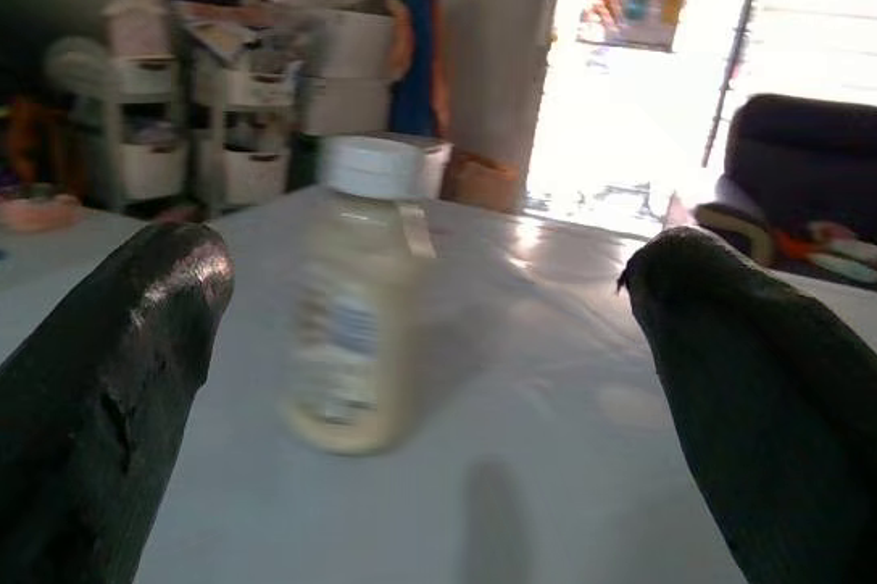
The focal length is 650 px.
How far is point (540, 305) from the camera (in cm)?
48.2
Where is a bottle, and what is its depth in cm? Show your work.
Location: (368, 247)
Edges: (341, 453), (383, 141)
Size in the image = sqrt((383 - 341)**2 + (453 - 141)**2) = 315 px
Actual size ~ 13.1 cm
Depth = focal length * actual size / size in the image = 650 * 13.1 / 315 = 27.0 cm
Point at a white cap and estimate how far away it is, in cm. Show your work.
Location: (379, 168)
Edges: (323, 161), (418, 174)
Size in the image = sqrt((418 - 323)**2 + (174 - 161)**2) = 96 px
Actual size ~ 3.8 cm
Depth = focal length * actual size / size in the image = 650 * 3.8 / 96 = 25.7 cm
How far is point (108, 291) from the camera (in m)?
0.076
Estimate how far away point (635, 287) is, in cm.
10.1
